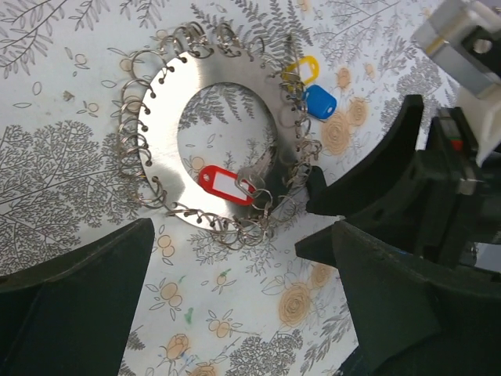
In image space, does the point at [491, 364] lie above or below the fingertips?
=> below
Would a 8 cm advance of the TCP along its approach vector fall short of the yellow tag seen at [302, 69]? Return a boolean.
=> true
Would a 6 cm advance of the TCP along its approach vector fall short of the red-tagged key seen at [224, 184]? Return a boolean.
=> true
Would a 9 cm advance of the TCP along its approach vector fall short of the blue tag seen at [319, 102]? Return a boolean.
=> true
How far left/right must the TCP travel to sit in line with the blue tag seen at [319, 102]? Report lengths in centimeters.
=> 6.7 cm to the right
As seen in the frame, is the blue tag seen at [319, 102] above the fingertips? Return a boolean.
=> true
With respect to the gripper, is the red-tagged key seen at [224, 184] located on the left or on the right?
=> left
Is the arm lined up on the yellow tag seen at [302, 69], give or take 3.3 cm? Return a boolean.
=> false
